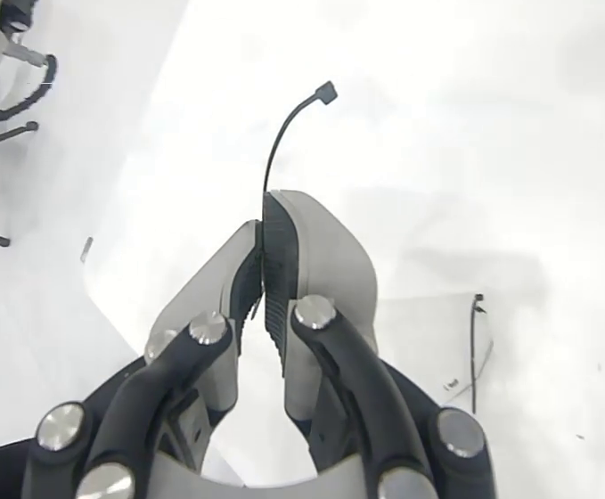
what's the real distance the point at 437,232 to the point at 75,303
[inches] about 68.7 inches
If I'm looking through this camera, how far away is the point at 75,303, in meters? about 1.658 meters
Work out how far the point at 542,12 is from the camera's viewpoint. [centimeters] about 30.0 centimeters
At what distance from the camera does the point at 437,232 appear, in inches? about 13.0 inches
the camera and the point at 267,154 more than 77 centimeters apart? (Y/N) N
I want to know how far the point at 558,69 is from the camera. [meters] about 0.295 meters
